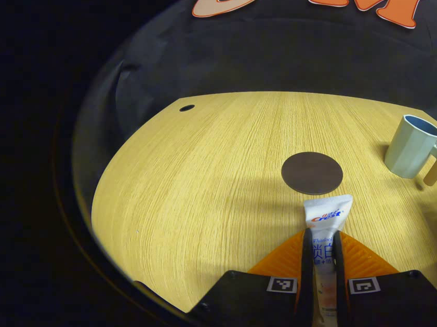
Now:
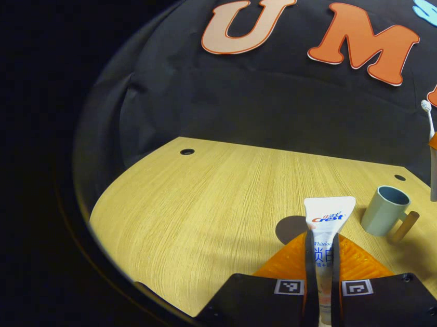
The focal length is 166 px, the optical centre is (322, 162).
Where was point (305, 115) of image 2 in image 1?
[312, 53]
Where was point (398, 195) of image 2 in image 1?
[428, 126]
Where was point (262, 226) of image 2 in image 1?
[265, 166]
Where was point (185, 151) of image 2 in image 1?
[184, 108]
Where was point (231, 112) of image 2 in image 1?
[231, 61]
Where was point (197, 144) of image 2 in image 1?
[198, 100]
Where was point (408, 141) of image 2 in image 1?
[427, 86]
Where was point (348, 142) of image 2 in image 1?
[363, 82]
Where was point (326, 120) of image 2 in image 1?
[336, 58]
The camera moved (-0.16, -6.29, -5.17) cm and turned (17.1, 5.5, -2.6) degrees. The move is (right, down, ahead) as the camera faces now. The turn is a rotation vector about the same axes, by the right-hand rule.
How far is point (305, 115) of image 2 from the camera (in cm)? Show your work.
In image 1: (312, 53)
Lens distortion: too large to triangulate
Depth ≈ 56.3 cm
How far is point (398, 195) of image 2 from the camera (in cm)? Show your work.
In image 1: (428, 126)
Lens distortion: too large to triangulate
Depth ≈ 33.6 cm
